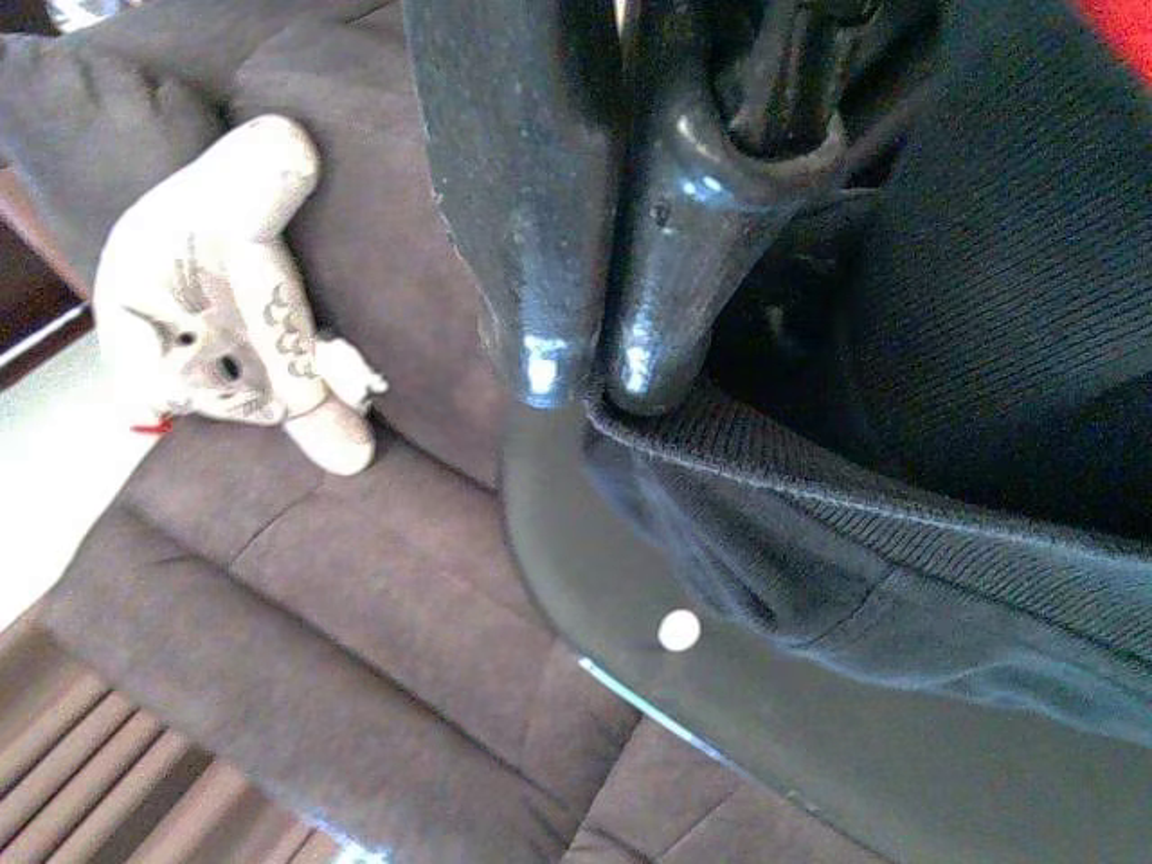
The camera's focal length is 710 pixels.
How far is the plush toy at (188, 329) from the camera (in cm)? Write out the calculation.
Real span ≈ 21.4 cm
Edges: (99, 356), (306, 295)
Span in the image = √((306 − 99)² + (356 − 295)²) = 216 px
Depth = focal length × real span ÷ span in the image = 710 × 21.4 ÷ 216 = 70.3 cm
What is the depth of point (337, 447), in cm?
87.1
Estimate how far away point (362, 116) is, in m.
0.620
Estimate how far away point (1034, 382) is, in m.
0.099
